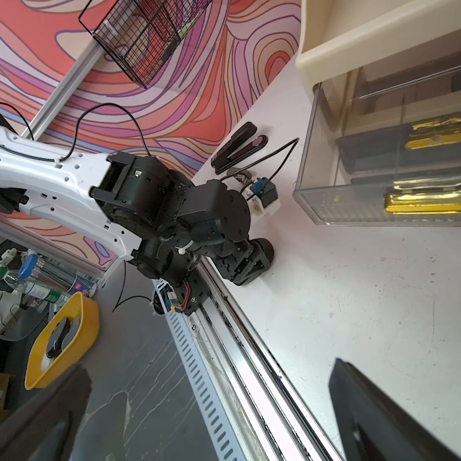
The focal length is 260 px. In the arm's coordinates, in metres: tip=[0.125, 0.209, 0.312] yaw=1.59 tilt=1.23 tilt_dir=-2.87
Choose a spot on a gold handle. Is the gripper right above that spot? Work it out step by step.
Gold handle: at (449, 202)
Spot straight below the gripper: (372, 430)
Error right in the image ~ 0.122 m
Error up in the image ~ 0.111 m
Image right, in the arm's axes = (cos(yaw), sin(yaw)) = (cos(1.59), sin(1.59)) = (-0.019, 1.000)
Image up, in the arm's axes = (-sin(yaw), cos(yaw)) = (-1.000, -0.019)
Move = error right * image right + error up * image up = 0.122 * (-0.019, 1.000) + 0.111 * (-1.000, -0.019) = (-0.113, 0.120) m
Goal = tip + move = (0.125, 0.209) + (-0.113, 0.120) = (0.012, 0.329) m
Length of the move = sqrt((-0.113)**2 + 0.120**2) = 0.165 m
Lined up (within 0.02 m)? 0.165 >= 0.02, so no
